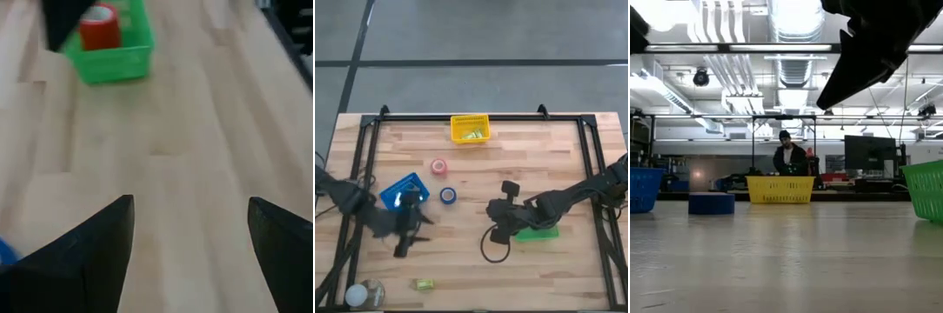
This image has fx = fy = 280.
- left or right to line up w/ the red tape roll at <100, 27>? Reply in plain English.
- Left.
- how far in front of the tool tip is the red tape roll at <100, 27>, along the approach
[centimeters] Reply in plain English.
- Around 32.8 cm forward.
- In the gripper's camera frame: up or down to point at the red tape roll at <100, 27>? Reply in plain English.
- Looks like up.
